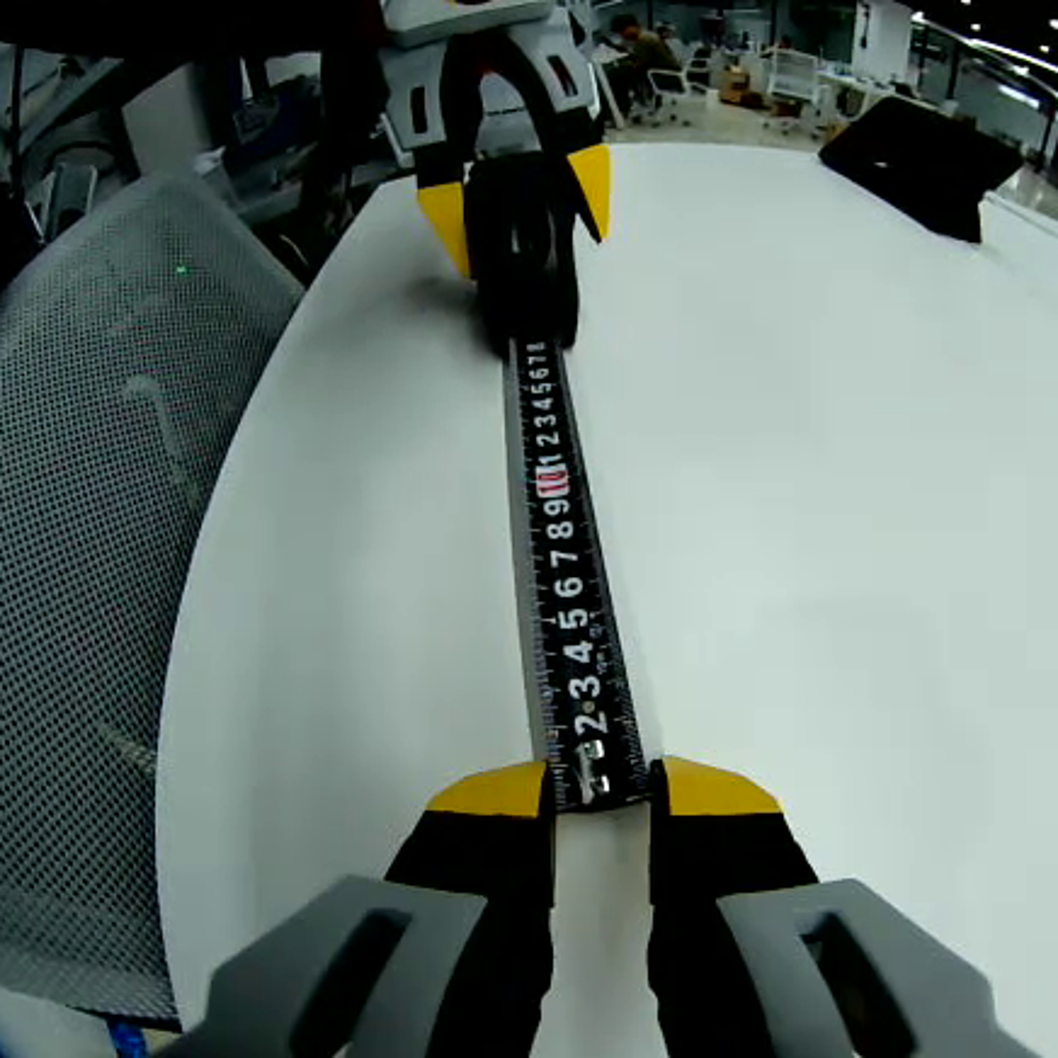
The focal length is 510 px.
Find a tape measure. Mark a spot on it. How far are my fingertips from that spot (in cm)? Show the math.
Where the fingertips would meet: pixel (620, 743), depth ≈ 12.5 cm
Tape measure: pixel (576, 658), depth ≈ 13.7 cm
Forward = object depth − fingertip depth = 13.7 − 12.5 = 1.2 cm
Right of the fingertips ≈ -1.2 cm
Down from the fingertips ≈ -2.1 cm
Straight-line distance = √(forward² + right² + down²) = √(1.2² + (-1.2)² + (-2.1)²) = 2.7 cm
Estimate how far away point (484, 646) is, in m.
0.143
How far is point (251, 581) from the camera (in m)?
0.157
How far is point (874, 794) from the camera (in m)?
0.110
